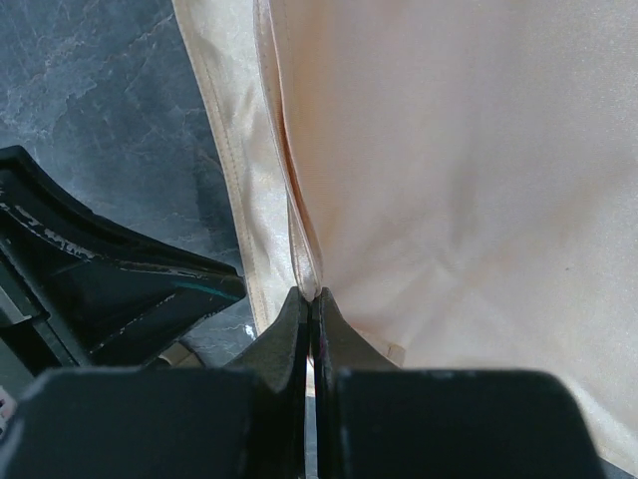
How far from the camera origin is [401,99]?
0.16 m

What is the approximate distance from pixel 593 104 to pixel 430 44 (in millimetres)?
62

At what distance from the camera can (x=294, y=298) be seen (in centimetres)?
12.8

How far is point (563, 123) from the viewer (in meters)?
0.14

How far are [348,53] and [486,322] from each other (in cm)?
13.6

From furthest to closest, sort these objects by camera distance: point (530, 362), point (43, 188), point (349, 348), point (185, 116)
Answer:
1. point (185, 116)
2. point (530, 362)
3. point (43, 188)
4. point (349, 348)

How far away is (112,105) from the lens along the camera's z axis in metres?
0.22

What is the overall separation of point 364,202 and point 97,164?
0.18 m

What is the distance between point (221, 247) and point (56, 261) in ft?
0.32

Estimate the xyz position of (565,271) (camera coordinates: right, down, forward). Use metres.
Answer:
(0.105, 0.013, 0.163)

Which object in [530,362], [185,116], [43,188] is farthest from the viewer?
[185,116]

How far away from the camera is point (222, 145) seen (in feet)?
0.67

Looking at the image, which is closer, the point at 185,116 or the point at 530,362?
the point at 530,362

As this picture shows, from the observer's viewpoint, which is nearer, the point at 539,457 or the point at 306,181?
the point at 539,457

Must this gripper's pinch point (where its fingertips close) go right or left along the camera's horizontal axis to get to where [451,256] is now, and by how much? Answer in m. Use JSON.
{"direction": "right", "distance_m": 0.064}

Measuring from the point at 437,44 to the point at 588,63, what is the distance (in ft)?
0.17

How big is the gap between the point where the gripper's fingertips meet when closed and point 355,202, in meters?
0.06

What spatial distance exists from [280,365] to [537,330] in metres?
0.15

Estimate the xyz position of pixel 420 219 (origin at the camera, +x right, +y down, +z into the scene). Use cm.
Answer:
(4.7, -1.0, 17.7)

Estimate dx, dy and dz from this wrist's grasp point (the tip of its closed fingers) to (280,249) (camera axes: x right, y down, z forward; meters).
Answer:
(-0.018, -0.016, 0.066)

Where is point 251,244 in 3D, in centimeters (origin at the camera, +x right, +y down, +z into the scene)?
(-3.7, 0.3, 22.3)

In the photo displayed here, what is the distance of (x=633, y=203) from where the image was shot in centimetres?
14.3

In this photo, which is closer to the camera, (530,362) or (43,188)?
(43,188)

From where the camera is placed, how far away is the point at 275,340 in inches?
3.66

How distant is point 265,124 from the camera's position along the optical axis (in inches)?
7.38

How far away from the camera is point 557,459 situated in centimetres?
2.9

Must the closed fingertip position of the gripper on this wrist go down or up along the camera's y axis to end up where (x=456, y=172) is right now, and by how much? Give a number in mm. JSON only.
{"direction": "up", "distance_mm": 49}
